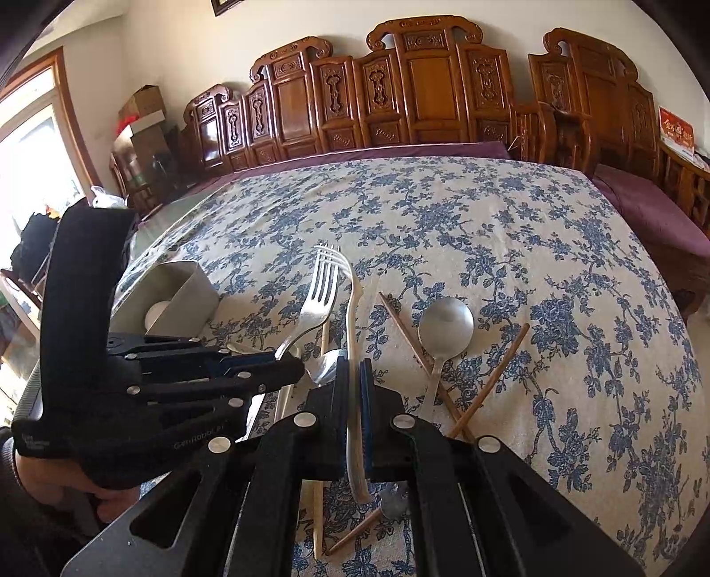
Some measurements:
Between the point at <511, 407> and the floral tablecloth at <510, 248>, how much farther out is the latter? Write numbers in words. -> One hundred twelve millimetres.
Give an estimate of the distance between the point at <495, 348> and the floral tablecloth at <510, 248>. Write numbers in words. -> One hundred thirty-seven millimetres.
Could you estimate how far the point at <222, 163> is from the camera? Write numbers in words. -> One thousand four hundred ninety-two millimetres.
Find the real distance, not the image one, between the point at <511, 407> and the point at <224, 205>. Write numbers in words. -> Six hundred eighty-five millimetres.
Give me the range from the camera to the point at <537, 217>. Write numbers in words. -> Two hundred ninety-eight millimetres.
I need to know: is the point at <370, 123> nearer the camera than the point at <224, 205> is? Reply YES or NO. -> NO.
Where along the depth axis is the point at <495, 348>, counting from the camera? Write numbers in words. -> One hundred eighty-seven millimetres.
How far off is the point at <323, 409> from whoever took this picture? Write numbers in words. -> Eighty-eight millimetres.
